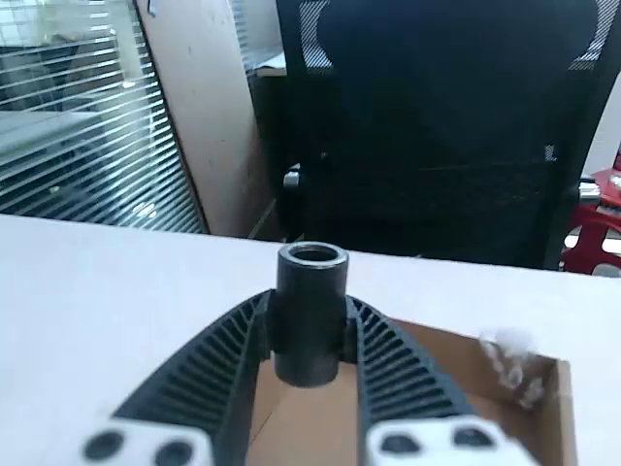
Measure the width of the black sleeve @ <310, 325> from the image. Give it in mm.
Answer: about 20 millimetres
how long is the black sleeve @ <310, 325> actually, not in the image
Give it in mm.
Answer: about 42 millimetres
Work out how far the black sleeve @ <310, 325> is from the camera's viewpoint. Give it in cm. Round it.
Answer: about 12 centimetres
